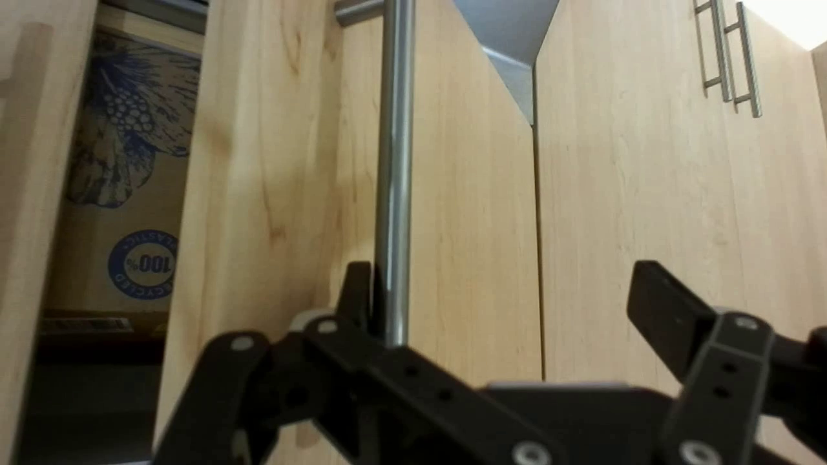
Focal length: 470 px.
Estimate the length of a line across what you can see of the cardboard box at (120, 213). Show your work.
True size ~ 20.4 cm
Opposite edges: (102, 334), (147, 42)
Size in the image = sqrt((147 - 102)**2 + (334 - 42)**2) = 295 px
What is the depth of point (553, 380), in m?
0.44
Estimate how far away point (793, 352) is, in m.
0.11
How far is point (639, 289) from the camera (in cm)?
15.7
